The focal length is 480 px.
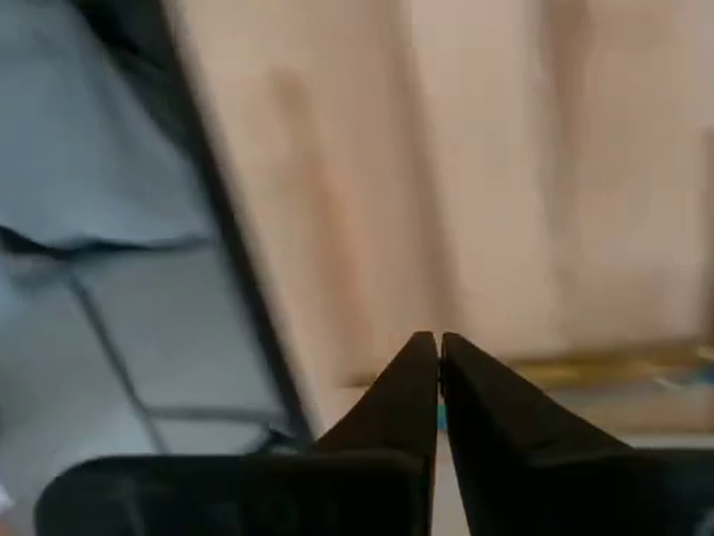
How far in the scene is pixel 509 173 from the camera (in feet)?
0.549

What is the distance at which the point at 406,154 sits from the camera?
0.182 m

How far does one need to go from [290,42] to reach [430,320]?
12.4 cm

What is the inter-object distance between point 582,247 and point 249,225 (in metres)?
0.145

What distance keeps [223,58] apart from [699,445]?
241 millimetres

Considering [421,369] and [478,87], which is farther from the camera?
[478,87]

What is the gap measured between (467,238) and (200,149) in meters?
0.127

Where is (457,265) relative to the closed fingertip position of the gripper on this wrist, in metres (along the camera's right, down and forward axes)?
(0.021, -0.019, 0.083)

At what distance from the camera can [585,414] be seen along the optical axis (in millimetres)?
190

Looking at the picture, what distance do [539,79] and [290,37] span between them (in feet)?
0.305

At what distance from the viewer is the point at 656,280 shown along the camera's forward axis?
159 millimetres

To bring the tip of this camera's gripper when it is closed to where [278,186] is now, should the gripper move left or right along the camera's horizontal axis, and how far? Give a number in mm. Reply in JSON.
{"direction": "left", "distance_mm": 53}

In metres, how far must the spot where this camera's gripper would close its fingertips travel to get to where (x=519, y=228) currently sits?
0.084

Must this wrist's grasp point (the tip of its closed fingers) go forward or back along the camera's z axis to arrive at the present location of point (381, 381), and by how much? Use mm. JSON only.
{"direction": "back", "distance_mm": 29}

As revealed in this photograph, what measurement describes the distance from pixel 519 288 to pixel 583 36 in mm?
89

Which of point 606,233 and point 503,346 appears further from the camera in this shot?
point 503,346

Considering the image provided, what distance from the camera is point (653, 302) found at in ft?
0.532

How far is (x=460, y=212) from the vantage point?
0.181 metres

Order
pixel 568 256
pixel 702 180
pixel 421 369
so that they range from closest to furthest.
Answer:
pixel 421 369 < pixel 702 180 < pixel 568 256

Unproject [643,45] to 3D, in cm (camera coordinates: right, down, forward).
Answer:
(8.5, -6.6, 13.5)

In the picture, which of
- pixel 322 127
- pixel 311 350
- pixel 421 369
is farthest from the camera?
pixel 311 350

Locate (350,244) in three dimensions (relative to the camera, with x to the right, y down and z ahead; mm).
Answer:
(-2, -10, 209)

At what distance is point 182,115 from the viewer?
22.0 centimetres

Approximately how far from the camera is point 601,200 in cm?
15.7

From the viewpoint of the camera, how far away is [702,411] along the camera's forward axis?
169 mm

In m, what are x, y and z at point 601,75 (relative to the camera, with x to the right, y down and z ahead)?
(0.076, -0.060, 0.143)

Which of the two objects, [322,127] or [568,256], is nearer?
[568,256]
